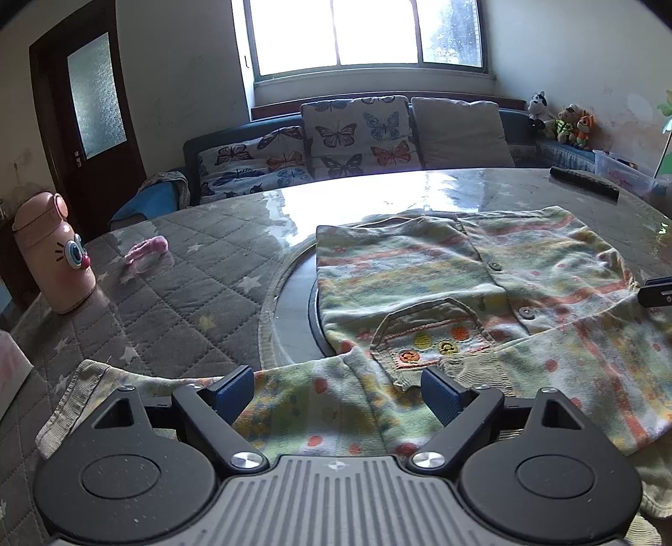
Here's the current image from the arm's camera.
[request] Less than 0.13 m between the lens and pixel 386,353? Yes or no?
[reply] No
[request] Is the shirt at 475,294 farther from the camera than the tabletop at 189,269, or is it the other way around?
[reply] The tabletop
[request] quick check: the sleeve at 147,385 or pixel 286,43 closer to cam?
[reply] The sleeve at 147,385
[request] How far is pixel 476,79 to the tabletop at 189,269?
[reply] Approximately 2.91 m
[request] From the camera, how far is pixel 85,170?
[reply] Approximately 1.70 m
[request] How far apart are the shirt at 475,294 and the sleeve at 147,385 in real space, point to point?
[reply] Approximately 0.26 m
